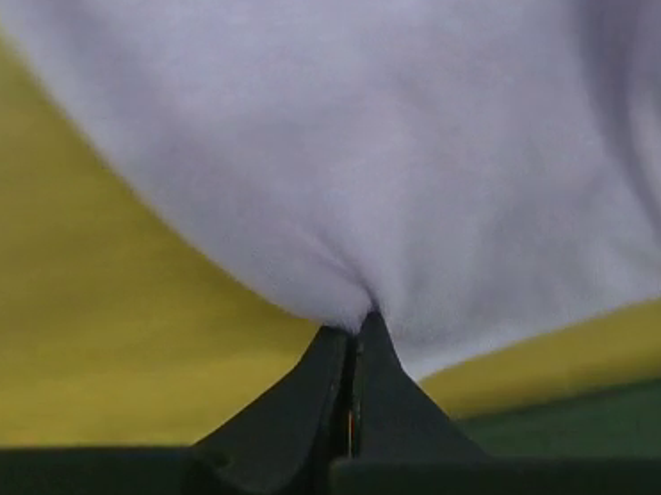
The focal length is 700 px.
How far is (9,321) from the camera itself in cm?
15.2

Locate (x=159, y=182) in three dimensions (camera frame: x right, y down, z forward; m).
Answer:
(-0.032, -0.012, 0.134)

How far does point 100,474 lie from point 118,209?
11.0 centimetres

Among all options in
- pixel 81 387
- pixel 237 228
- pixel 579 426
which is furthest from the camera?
pixel 579 426

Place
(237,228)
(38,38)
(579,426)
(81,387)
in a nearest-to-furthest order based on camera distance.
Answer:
(38,38) < (237,228) < (81,387) < (579,426)

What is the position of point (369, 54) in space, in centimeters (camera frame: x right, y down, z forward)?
(0.7, -3.4, 12.4)

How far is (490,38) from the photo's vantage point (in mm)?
125

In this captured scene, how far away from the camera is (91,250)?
14.3 centimetres

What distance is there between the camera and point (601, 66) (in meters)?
0.128

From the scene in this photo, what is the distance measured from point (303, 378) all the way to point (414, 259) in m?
0.051

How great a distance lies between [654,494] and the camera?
31 millimetres

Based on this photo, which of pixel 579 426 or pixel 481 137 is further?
pixel 579 426

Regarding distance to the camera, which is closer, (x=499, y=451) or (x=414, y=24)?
(x=414, y=24)

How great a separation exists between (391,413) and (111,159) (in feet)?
0.240

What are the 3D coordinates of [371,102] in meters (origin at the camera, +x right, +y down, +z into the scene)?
(0.008, -0.027, 0.129)

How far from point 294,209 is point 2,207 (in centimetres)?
5.5

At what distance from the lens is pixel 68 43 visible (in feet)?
0.388

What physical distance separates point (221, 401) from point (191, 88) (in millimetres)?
81

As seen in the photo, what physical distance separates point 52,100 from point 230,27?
34 mm

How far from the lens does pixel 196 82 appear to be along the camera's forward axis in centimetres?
12.4

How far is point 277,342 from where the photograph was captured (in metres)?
0.162

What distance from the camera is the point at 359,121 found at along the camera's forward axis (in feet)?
0.430

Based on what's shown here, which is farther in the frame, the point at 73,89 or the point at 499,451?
the point at 499,451
